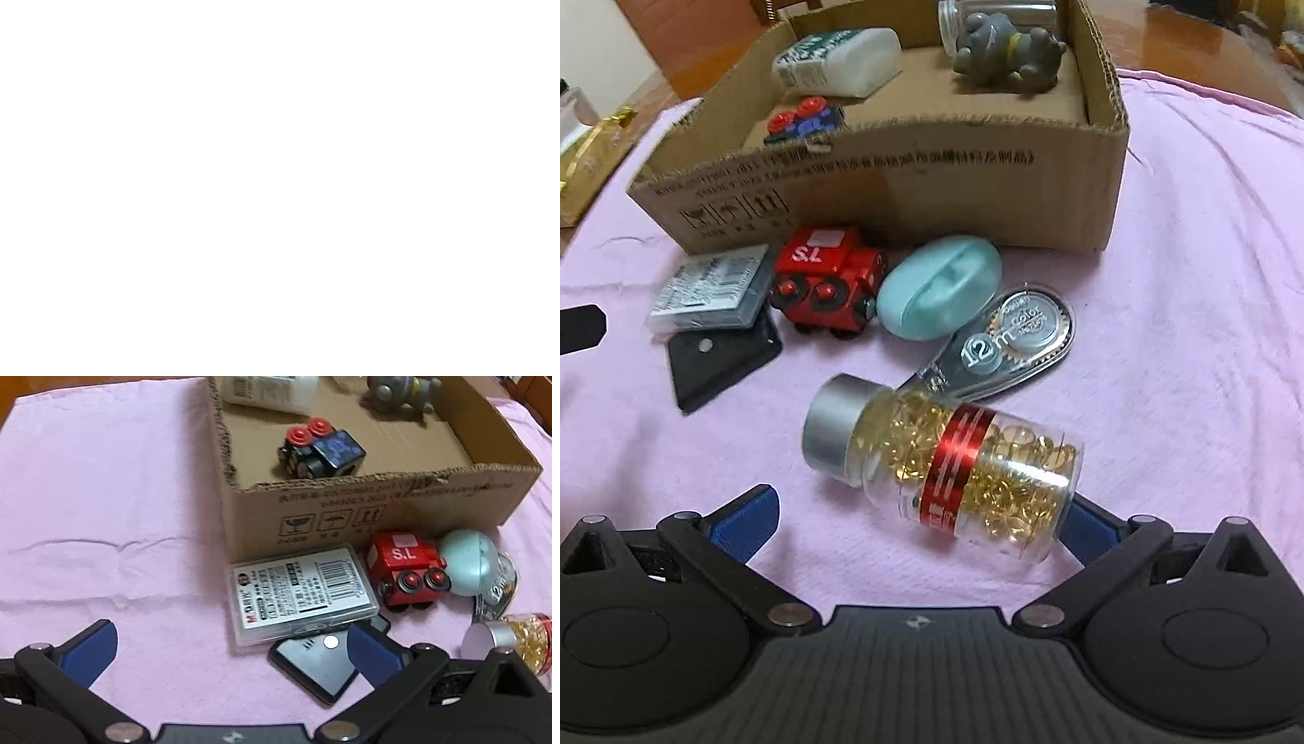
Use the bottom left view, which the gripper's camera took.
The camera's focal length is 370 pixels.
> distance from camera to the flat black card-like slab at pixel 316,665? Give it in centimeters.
~20 cm
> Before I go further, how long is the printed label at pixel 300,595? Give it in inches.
~3 in
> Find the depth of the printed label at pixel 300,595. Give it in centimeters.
~21 cm
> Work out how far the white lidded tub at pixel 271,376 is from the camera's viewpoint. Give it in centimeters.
~29 cm
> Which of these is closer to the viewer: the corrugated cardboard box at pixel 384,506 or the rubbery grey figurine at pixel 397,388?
the corrugated cardboard box
